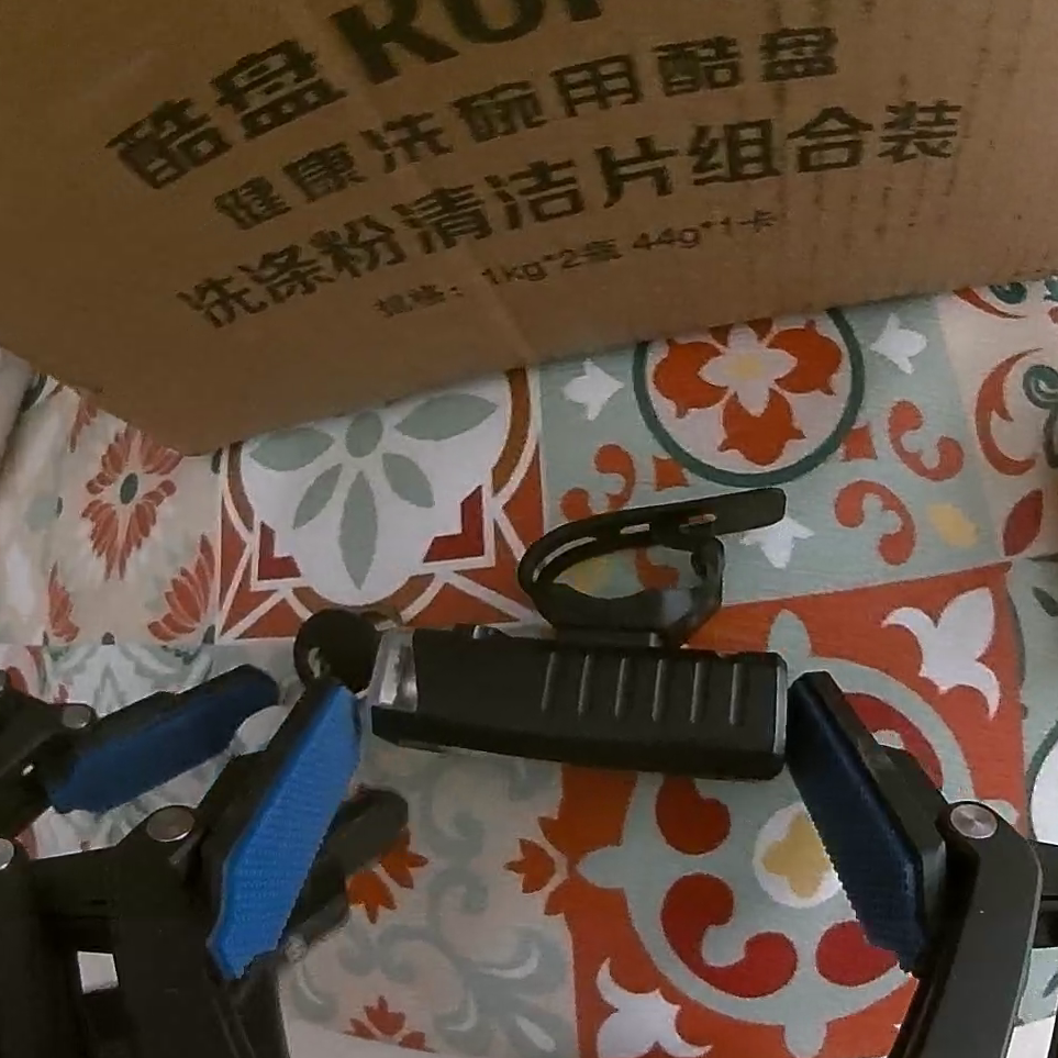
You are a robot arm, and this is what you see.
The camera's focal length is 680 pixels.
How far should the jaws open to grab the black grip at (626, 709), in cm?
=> 2.0 centimetres.
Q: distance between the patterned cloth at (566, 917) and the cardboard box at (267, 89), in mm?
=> 149 millimetres.
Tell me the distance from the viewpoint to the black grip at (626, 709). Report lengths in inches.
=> 4.1 inches.
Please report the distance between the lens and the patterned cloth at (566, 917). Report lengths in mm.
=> 118 millimetres.
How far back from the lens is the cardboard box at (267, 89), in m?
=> 0.067 metres.
